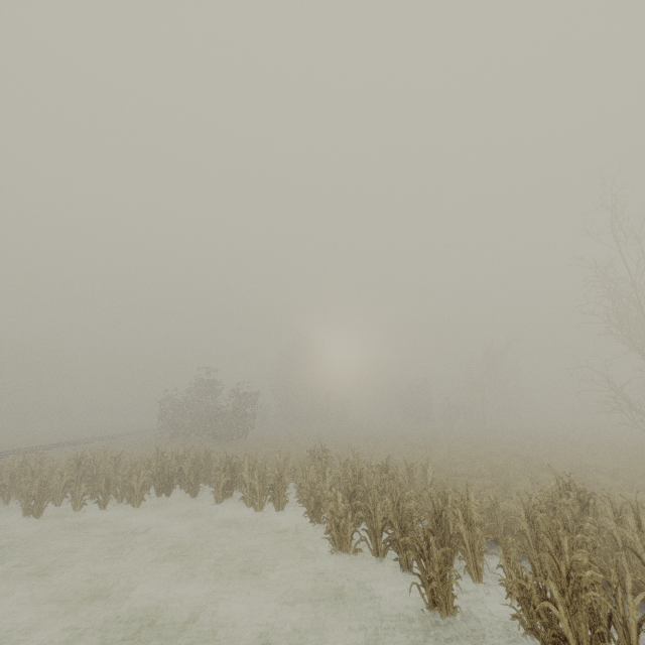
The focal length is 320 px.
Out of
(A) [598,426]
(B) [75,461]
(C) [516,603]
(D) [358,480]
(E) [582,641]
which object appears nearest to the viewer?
(E) [582,641]

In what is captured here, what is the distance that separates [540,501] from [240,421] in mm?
26346

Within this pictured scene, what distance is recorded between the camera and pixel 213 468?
15.4 metres

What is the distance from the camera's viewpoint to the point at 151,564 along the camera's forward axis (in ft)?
28.9

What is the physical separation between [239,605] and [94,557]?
5120 millimetres

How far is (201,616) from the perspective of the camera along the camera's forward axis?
6801 millimetres

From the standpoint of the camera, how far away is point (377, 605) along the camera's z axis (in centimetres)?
682

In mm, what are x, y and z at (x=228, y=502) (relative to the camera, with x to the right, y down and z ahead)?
(-3958, 7557, 13547)

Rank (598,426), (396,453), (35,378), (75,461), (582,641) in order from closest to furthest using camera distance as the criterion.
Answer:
1. (582,641)
2. (75,461)
3. (396,453)
4. (598,426)
5. (35,378)

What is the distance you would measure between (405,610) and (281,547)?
437 cm

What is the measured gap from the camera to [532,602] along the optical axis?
489cm

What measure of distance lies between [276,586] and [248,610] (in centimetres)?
99

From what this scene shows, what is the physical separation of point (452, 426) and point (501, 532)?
113 feet

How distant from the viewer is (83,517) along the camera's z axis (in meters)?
12.1

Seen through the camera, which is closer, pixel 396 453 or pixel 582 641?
pixel 582 641

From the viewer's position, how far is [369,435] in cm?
3064

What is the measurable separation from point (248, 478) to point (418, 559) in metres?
8.09

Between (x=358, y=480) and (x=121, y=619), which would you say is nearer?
(x=121, y=619)

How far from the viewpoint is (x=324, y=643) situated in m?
5.95
